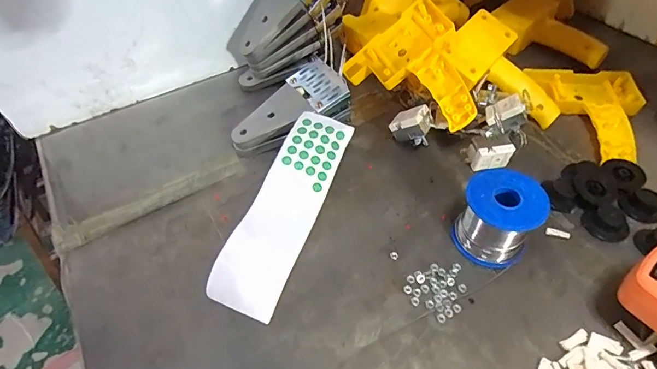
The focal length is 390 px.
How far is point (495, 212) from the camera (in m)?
0.311
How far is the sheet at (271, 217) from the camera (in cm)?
37.3
